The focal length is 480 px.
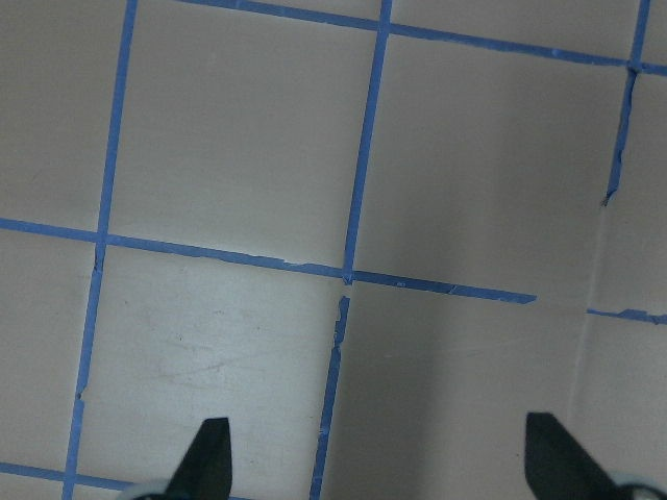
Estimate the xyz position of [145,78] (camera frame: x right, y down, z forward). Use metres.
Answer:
(-0.183, -0.166, 0.462)

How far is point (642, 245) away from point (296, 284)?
1.120 feet

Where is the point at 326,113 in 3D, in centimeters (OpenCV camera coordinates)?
(-0.9, -13.4, 46.5)

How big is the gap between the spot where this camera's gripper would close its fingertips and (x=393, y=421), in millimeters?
338

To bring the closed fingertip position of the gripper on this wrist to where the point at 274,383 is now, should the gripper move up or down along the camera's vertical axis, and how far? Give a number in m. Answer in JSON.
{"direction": "down", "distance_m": 0.072}

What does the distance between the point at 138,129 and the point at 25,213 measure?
0.445 feet

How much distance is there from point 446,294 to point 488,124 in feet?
0.556

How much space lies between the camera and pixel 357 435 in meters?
0.477

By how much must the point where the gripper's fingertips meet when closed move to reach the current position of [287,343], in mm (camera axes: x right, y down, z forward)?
(-61, 32, 313)

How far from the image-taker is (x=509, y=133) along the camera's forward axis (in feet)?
1.534

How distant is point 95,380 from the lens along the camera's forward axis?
18.58 inches

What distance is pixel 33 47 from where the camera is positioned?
1.506 feet

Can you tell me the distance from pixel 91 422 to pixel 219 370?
136mm

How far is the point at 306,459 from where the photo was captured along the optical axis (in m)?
0.477

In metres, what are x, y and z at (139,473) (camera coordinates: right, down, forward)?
(-0.194, 0.218, 0.475)

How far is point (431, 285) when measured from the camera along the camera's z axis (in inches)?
18.60

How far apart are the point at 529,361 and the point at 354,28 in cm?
36.6

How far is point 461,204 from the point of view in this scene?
470 mm

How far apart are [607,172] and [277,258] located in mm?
332

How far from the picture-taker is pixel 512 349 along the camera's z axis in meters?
0.475

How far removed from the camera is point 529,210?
471 millimetres

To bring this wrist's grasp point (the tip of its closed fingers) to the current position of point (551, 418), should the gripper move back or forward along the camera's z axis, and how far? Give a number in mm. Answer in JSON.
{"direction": "back", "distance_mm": 21}
